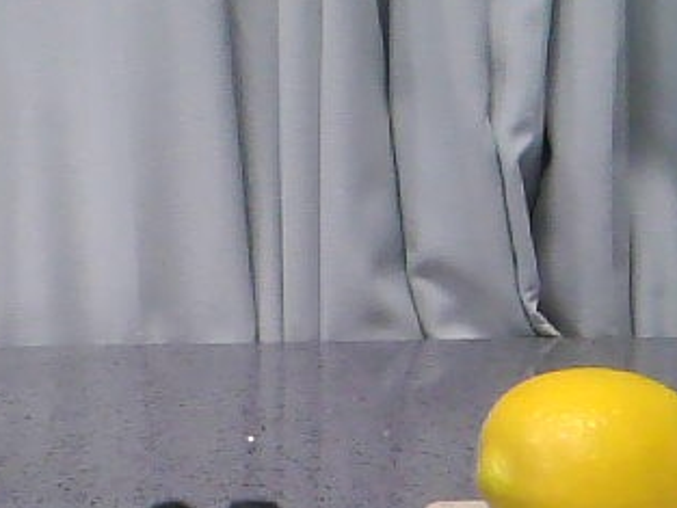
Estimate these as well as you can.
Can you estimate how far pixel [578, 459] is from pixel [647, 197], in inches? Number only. 18.2
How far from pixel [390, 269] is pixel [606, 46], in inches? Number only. 8.0
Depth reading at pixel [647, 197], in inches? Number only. 31.0
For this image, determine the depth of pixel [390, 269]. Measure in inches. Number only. 30.0
